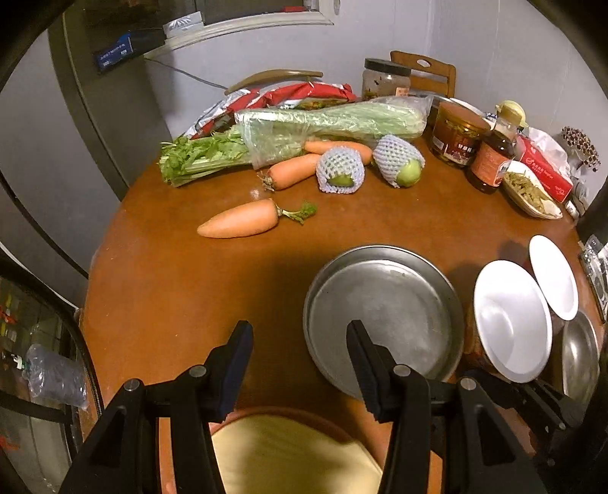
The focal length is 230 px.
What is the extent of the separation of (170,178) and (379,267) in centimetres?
27.5

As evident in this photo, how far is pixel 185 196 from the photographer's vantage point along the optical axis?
289mm

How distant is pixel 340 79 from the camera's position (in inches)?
37.58

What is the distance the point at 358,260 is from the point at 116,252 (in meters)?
0.30

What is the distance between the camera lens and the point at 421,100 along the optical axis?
27.0 cm

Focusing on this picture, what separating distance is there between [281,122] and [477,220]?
288mm

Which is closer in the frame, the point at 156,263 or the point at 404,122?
the point at 156,263

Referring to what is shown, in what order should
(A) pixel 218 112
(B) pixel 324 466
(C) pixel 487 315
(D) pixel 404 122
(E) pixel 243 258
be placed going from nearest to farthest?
(B) pixel 324 466, (C) pixel 487 315, (E) pixel 243 258, (D) pixel 404 122, (A) pixel 218 112

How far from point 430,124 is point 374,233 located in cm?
31.2

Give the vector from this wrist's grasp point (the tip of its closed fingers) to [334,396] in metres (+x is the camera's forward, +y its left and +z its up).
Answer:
(0.027, -0.025, -0.065)

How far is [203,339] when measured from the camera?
0.606 feet

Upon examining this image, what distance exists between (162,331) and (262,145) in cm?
24.1

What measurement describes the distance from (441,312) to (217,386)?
19.5 centimetres

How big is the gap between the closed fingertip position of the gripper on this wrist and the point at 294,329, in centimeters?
6.1

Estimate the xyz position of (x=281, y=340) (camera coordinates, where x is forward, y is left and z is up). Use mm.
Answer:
(184, 17, -61)

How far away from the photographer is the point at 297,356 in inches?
6.95

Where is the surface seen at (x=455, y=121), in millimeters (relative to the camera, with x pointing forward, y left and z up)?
(254, -242, 228)

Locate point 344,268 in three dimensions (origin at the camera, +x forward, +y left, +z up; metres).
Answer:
(0.207, -0.038, -0.003)

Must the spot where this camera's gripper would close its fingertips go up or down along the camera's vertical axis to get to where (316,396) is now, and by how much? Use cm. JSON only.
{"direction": "down", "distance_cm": 6.6}

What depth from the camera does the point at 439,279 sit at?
0.19 meters

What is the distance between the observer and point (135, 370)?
0.17 metres

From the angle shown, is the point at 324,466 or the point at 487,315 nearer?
the point at 324,466

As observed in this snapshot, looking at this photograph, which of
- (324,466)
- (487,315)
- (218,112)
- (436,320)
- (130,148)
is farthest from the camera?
(130,148)

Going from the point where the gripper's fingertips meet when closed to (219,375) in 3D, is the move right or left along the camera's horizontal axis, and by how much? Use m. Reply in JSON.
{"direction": "left", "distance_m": 0.031}

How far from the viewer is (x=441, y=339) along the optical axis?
0.17 metres

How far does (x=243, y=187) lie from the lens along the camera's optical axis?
28.9cm
